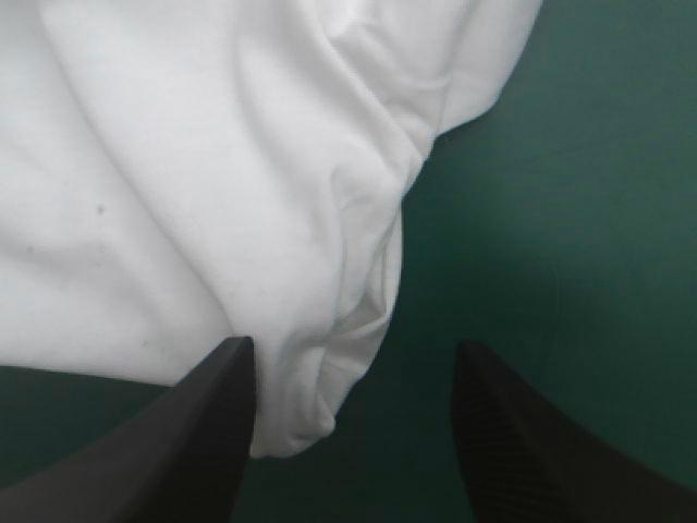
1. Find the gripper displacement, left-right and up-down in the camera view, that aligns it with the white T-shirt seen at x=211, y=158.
Left 1.4 inches / up 1.7 inches
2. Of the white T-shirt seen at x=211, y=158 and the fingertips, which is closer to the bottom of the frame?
The fingertips
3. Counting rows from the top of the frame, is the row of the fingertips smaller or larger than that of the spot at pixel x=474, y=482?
Smaller
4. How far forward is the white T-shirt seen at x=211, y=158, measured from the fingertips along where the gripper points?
1.1 inches
